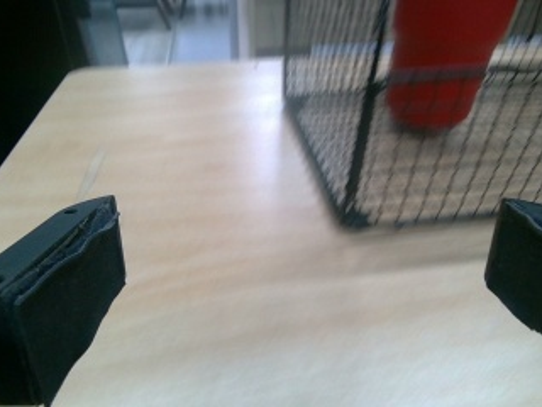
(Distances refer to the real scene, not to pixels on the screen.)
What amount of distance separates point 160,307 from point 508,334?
177mm

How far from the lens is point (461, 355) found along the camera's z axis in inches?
6.84

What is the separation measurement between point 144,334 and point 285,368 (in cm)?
7.1

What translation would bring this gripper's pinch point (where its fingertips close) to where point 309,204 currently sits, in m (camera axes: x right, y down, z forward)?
(0.018, -0.001, 0.146)

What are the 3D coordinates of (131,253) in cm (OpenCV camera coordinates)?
(-8.5, 3.0, 22.1)

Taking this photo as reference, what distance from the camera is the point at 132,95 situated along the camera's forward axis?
0.40m

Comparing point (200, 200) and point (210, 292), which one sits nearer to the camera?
point (210, 292)

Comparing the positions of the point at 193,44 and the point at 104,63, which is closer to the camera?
the point at 104,63

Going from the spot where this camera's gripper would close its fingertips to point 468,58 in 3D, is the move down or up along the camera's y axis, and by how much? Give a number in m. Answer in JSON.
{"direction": "up", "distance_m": 0.108}

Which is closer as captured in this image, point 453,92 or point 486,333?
point 486,333

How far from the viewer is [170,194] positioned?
265 mm

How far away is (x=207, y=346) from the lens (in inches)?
6.91

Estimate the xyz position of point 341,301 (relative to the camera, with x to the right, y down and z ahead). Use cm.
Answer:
(3.8, 5.2, 19.7)

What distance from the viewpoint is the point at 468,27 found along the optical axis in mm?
255

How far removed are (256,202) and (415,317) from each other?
0.408 feet

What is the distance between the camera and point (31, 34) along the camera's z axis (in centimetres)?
103.7

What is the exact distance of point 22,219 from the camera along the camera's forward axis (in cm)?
24.2

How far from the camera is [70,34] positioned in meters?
1.10

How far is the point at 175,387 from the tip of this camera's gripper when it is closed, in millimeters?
106

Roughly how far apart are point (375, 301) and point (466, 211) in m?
0.11

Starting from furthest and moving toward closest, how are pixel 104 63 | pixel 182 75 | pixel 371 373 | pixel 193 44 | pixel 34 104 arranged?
pixel 193 44, pixel 104 63, pixel 34 104, pixel 182 75, pixel 371 373

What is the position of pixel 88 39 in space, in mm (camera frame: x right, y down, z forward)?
(-621, -557, 1237)

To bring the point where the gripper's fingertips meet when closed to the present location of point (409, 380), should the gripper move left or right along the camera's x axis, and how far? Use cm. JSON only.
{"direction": "right", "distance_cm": 5.3}

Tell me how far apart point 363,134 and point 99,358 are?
16.9cm

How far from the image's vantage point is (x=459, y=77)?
0.23 metres

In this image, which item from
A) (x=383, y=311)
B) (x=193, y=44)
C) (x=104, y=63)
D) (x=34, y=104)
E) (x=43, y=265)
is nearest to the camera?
(x=43, y=265)

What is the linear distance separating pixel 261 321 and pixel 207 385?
0.131 ft
